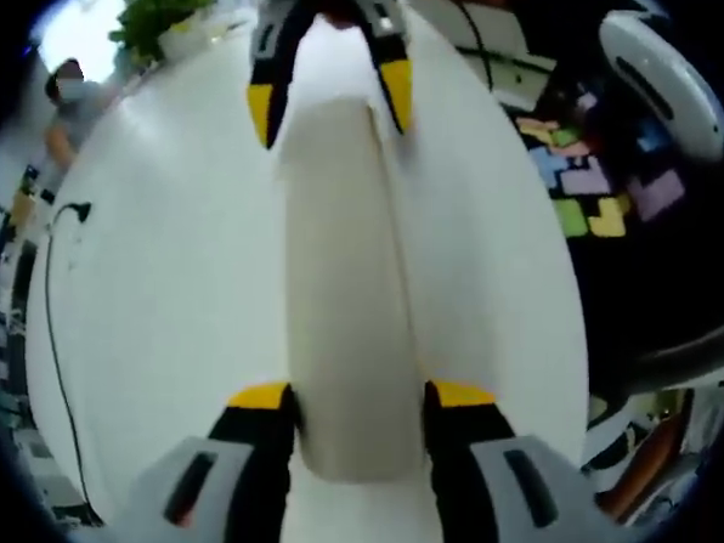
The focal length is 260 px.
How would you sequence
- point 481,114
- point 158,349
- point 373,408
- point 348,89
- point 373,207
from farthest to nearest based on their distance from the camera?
point 348,89
point 481,114
point 158,349
point 373,207
point 373,408

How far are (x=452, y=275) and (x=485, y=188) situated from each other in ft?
0.24

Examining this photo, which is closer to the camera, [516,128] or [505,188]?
[505,188]

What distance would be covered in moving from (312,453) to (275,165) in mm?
196

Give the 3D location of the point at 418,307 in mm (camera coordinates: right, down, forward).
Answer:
(32, 20, 139)

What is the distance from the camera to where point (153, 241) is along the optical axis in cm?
17.3

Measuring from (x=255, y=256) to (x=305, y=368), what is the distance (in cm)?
8.8

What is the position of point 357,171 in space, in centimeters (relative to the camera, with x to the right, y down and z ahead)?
(-0.2, -5.2, 12.5)

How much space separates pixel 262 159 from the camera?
18.7 cm

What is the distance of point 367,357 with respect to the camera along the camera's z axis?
0.10m

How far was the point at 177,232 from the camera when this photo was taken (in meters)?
0.17

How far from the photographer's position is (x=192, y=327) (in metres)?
0.14

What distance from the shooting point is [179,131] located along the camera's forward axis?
0.23m

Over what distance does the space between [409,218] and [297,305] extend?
0.295 ft

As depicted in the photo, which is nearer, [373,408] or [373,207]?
[373,408]

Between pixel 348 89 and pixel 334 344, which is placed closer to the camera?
pixel 334 344

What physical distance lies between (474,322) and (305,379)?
0.10 meters

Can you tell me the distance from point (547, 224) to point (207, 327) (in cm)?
25.2

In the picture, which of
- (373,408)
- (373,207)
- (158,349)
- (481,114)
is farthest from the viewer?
(481,114)

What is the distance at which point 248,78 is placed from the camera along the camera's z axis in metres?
0.25

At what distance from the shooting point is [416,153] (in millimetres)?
176

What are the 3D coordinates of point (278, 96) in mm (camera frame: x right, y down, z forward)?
(-57, -120, 137)

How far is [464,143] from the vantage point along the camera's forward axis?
17.7cm
